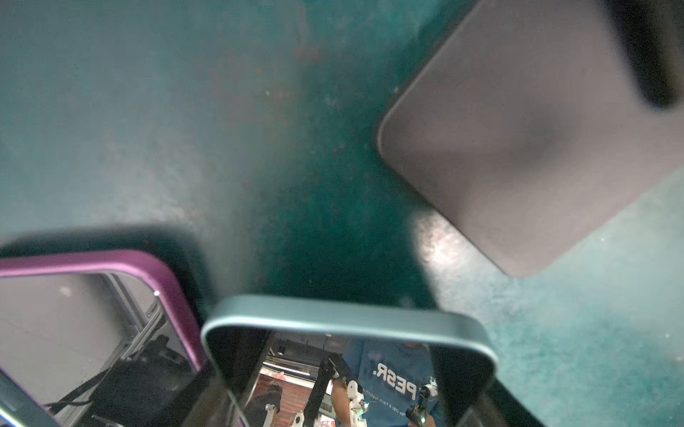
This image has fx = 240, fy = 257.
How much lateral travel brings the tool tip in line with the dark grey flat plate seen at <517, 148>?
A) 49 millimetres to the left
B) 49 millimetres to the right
B

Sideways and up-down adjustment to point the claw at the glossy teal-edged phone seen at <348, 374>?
5 millimetres to the right, 7 millimetres down

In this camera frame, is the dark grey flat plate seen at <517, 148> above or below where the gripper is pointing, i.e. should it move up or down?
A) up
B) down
A

